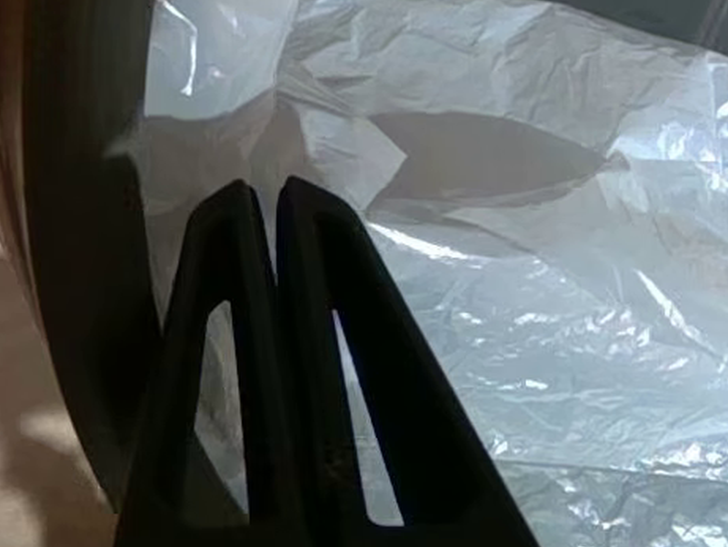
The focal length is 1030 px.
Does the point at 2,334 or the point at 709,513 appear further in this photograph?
the point at 2,334

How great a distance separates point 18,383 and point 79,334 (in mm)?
367

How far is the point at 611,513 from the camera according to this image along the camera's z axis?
0.578ft

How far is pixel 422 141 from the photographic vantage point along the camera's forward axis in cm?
15.8

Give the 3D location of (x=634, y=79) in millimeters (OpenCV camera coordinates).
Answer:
(40, -30, 168)

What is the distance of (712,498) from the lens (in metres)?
0.180

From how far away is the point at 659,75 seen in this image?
17.0 cm

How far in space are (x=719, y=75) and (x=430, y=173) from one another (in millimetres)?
52

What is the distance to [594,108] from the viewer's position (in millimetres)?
165

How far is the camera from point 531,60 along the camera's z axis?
0.169 metres

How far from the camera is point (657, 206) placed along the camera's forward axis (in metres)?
0.164

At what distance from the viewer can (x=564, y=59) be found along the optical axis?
16.9 centimetres

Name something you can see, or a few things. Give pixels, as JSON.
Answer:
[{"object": "ring", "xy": [87, 73]}]

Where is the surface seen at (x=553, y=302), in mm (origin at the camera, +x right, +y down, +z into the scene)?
(26, 4, 154)

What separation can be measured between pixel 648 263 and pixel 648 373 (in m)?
0.017
